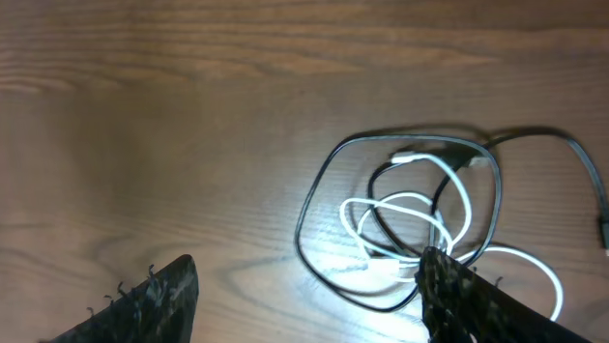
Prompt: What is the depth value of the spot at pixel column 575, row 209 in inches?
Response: 10

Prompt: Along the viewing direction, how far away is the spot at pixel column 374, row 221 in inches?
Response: 11

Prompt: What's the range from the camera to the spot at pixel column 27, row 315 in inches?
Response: 19

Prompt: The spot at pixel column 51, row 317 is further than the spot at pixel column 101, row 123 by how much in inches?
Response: 4

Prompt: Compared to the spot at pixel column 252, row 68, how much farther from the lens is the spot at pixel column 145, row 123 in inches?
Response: 2

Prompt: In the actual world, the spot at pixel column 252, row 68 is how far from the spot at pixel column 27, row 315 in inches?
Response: 21

